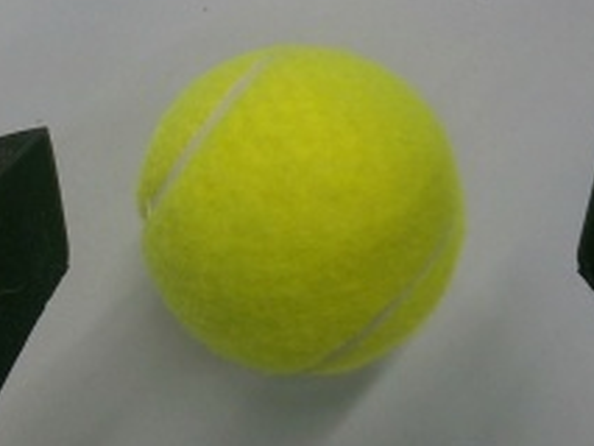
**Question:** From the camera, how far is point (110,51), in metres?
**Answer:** 0.165 m

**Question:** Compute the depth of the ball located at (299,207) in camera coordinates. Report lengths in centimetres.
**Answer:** 9.5 cm

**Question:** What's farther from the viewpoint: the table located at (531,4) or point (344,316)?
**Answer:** the table located at (531,4)

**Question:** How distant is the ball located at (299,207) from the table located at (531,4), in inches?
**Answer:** 5.4 in

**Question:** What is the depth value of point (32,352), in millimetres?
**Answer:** 142 mm

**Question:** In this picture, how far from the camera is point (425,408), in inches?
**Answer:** 6.0 in

